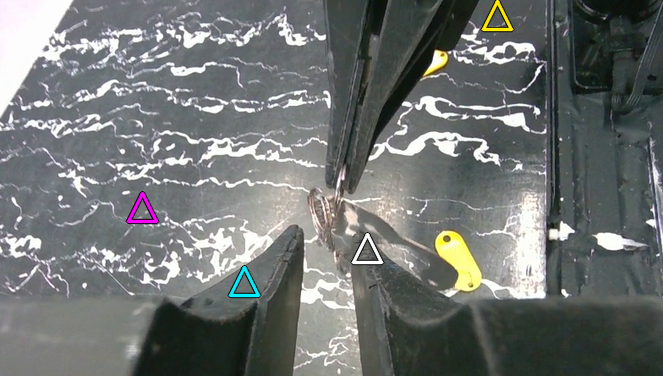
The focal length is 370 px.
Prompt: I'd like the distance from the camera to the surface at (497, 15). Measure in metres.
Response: 0.368 m

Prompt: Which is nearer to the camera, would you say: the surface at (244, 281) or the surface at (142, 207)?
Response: The surface at (244, 281)

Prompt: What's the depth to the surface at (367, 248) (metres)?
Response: 0.114 m

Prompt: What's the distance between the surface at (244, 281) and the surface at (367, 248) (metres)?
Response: 0.042 m

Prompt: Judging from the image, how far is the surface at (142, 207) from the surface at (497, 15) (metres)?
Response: 0.419 m

